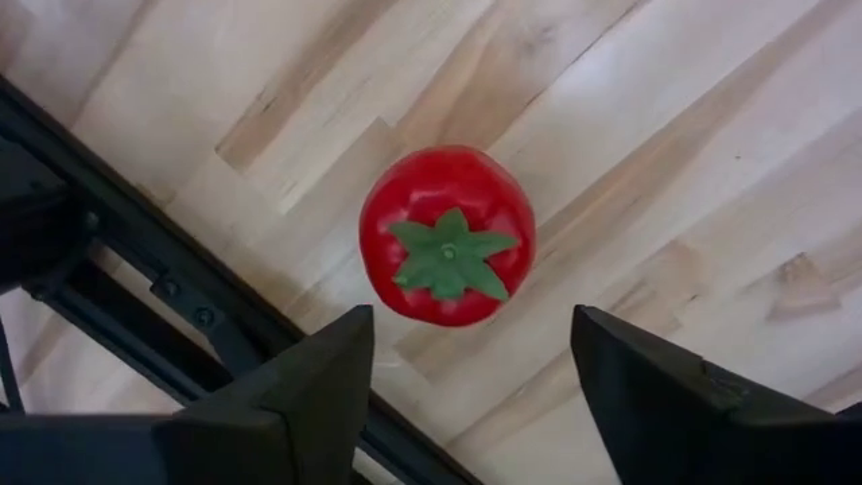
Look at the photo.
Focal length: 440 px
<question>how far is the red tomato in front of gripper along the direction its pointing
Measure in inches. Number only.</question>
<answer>1.6</answer>
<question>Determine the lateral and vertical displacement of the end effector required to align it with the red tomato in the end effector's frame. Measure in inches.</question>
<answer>left by 0.2 and up by 0.5</answer>
